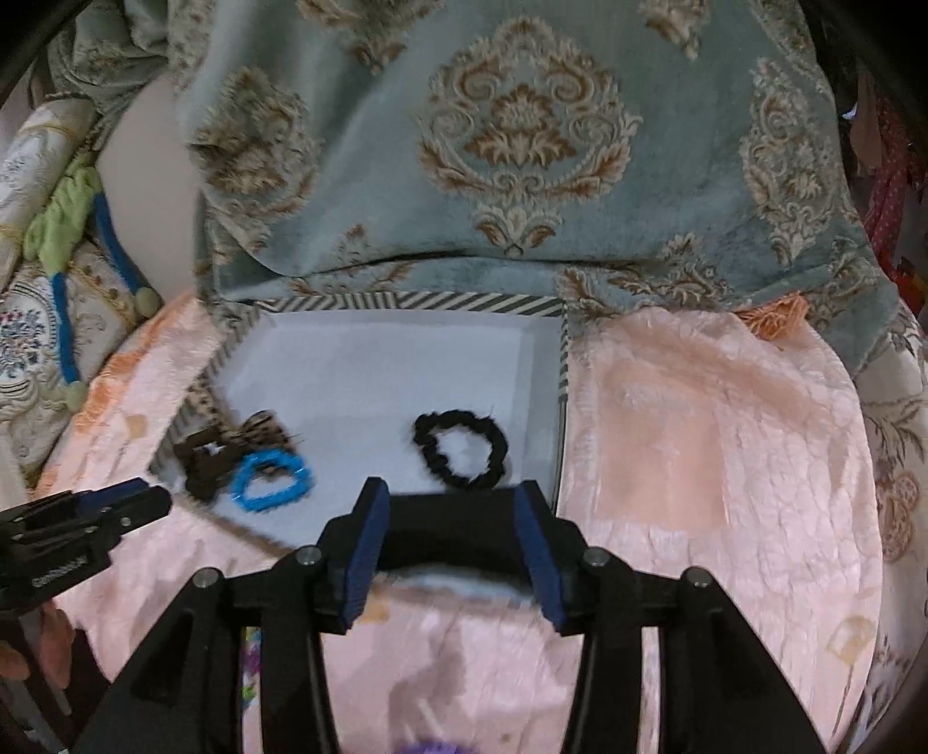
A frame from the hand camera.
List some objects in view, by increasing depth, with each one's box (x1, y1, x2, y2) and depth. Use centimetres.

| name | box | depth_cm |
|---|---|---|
| blue hair scrunchie | [231, 449, 314, 512] | 22.9 |
| black hair scrunchie | [414, 410, 508, 490] | 24.1 |
| white box with striped rim | [152, 293, 566, 547] | 29.5 |

